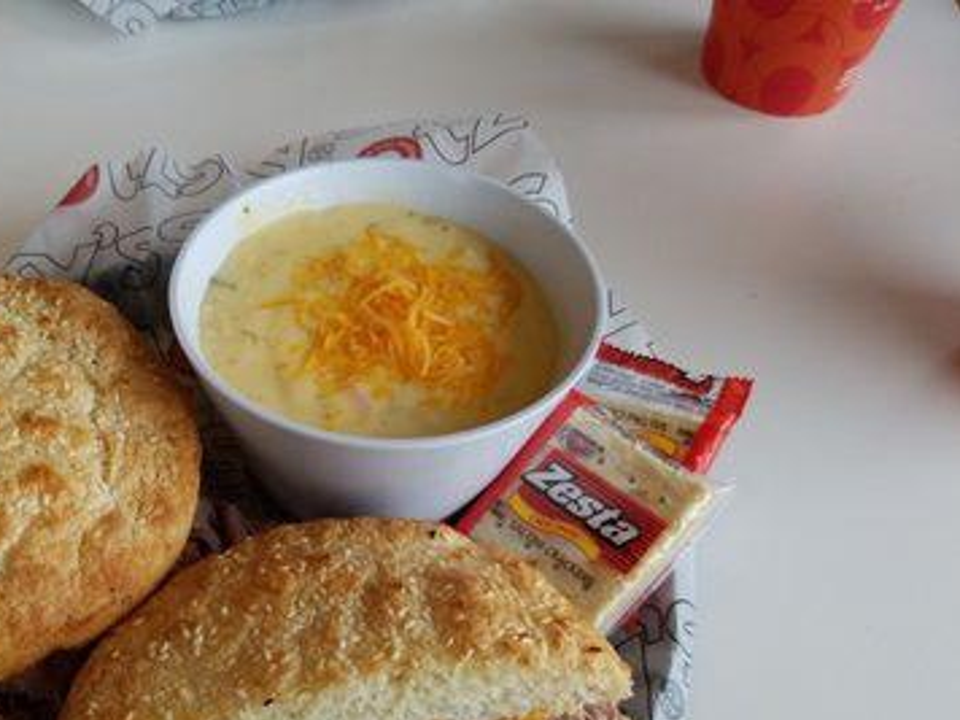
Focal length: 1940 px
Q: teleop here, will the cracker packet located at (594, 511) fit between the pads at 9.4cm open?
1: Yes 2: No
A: 1: Yes
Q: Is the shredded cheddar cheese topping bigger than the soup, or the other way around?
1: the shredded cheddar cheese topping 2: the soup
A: 2: the soup
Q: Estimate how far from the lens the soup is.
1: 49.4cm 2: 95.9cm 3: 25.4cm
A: 1: 49.4cm
